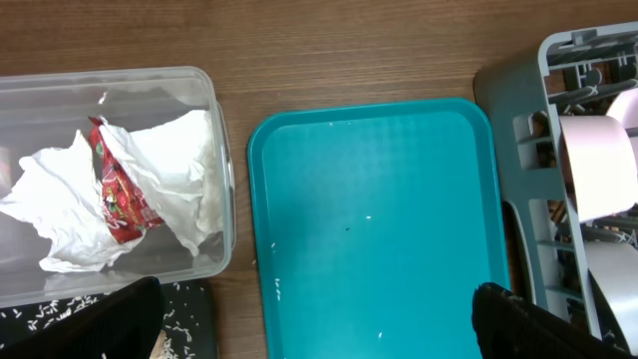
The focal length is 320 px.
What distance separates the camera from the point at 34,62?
1.195 ft

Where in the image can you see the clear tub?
(215,110)

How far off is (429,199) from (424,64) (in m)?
0.17

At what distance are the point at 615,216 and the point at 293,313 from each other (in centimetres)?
39.0

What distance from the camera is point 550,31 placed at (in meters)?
0.44

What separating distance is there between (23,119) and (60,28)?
112 millimetres

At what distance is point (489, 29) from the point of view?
1.403 feet

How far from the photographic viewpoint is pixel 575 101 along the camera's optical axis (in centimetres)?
40.5

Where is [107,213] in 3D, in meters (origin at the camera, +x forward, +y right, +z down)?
(0.326, -0.216, 0.034)

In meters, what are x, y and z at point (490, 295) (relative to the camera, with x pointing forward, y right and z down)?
(0.087, 0.046, 0.031)

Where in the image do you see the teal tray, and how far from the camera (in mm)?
(379,219), 399 mm

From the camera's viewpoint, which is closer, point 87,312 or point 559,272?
point 87,312

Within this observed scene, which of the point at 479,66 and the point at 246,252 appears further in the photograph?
the point at 479,66

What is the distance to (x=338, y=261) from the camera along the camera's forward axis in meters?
0.39

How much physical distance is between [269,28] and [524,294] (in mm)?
467

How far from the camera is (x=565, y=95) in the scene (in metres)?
0.37

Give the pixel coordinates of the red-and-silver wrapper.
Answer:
[118, 194]

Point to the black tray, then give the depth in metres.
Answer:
[189,319], 0.364 metres

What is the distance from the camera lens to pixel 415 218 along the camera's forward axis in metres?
0.40

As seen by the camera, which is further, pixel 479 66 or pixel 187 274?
pixel 479 66

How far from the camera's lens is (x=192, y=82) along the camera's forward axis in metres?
0.30
